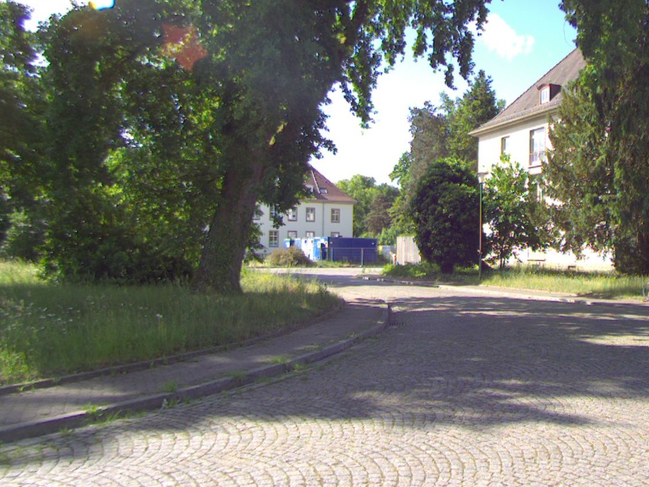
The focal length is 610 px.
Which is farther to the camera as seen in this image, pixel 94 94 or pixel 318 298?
pixel 318 298

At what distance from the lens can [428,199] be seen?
34.9 meters

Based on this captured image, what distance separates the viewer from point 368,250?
7121 centimetres

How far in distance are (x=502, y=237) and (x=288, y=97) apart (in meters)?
28.6

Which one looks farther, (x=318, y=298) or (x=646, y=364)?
(x=318, y=298)

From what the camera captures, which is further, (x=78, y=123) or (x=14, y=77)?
(x=14, y=77)

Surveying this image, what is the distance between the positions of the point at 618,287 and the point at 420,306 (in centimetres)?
921

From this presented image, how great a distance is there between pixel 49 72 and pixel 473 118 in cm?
4940

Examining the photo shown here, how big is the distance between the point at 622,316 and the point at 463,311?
388cm

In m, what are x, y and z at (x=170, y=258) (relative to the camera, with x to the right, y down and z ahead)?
(-5.63, 0.54, 23.98)

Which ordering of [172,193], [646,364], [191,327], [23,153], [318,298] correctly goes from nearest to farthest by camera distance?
[646,364]
[191,327]
[318,298]
[172,193]
[23,153]

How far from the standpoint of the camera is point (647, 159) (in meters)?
25.3

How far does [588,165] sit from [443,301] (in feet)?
43.8

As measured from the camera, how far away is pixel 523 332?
36.4 feet

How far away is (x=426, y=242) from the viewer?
1402 inches

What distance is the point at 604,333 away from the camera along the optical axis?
35.1 ft

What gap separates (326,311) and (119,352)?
265 inches

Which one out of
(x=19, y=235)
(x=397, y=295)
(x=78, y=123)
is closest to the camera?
(x=78, y=123)

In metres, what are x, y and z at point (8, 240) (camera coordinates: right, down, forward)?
(-19.12, -0.19, 41.10)

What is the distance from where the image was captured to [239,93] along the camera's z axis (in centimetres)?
1090

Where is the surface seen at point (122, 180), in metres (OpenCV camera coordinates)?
(-5.49, -1.66, 18.08)

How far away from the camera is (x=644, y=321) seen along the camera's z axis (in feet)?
40.0

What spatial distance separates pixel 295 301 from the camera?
1429cm
